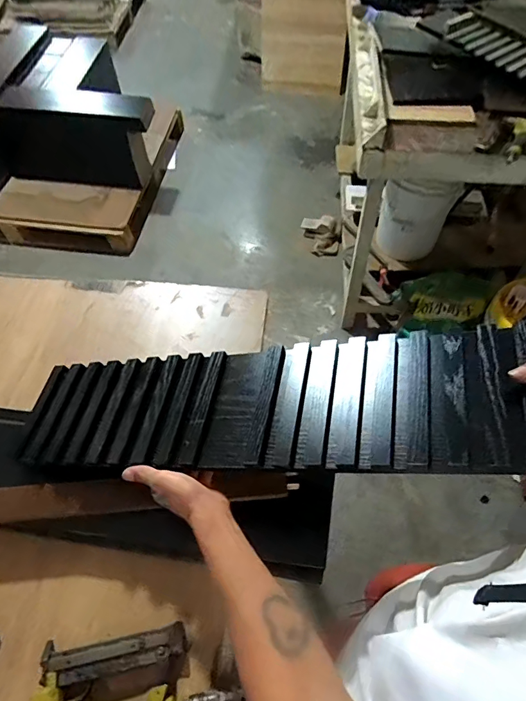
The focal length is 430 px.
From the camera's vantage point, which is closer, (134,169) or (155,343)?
(155,343)

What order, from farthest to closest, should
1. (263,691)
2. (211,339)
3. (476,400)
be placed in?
(211,339), (476,400), (263,691)

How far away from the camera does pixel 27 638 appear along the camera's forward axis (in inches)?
20.98

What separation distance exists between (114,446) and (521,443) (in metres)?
0.490

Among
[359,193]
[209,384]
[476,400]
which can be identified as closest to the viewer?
[476,400]

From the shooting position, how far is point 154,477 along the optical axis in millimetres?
489

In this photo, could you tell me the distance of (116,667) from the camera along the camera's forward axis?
483 millimetres

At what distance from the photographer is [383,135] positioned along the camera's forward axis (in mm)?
1345

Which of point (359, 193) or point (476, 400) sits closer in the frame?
point (476, 400)

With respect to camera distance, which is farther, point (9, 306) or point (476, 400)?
point (9, 306)

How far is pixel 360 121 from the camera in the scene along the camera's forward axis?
4.853ft

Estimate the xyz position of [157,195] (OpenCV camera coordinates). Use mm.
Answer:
(-594, -842, 2707)

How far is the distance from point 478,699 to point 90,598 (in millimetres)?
551

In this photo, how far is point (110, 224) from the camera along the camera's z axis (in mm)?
2386

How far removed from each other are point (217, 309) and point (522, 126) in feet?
3.885

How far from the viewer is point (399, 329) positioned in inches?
77.02

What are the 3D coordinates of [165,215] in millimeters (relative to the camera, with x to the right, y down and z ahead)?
(-544, -719, 2653)

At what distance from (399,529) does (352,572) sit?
0.755ft

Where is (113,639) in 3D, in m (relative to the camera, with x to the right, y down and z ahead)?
(-0.196, 0.379, 0.504)

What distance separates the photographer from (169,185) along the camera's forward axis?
110.19 inches

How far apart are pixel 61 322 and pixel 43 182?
6.541 ft

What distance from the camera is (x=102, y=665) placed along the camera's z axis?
0.484 metres

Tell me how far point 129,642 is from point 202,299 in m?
0.608
